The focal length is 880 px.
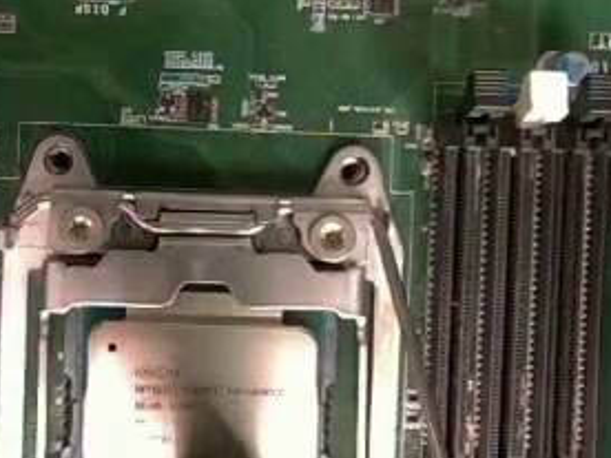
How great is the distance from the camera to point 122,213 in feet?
0.524

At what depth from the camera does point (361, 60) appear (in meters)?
0.170

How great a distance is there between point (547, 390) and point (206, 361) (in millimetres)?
65

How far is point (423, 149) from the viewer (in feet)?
0.569

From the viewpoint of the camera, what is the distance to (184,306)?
162 mm

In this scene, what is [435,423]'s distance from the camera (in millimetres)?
177

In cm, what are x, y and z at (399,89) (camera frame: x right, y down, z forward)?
(1.8, -2.7, 17.2)

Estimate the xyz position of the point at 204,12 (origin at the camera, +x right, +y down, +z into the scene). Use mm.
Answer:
(-19, -41, 164)

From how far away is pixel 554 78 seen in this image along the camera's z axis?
0.515ft

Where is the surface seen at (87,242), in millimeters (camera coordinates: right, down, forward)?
(-40, 3, 158)

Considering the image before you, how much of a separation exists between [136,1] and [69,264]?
51 mm

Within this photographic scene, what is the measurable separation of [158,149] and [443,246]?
57 mm

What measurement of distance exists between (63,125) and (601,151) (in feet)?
0.326

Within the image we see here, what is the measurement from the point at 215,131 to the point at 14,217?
41 mm

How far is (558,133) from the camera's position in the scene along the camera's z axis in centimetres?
17.0

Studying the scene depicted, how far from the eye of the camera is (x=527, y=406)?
178 mm

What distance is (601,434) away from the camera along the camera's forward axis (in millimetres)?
178

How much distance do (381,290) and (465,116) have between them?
37 millimetres
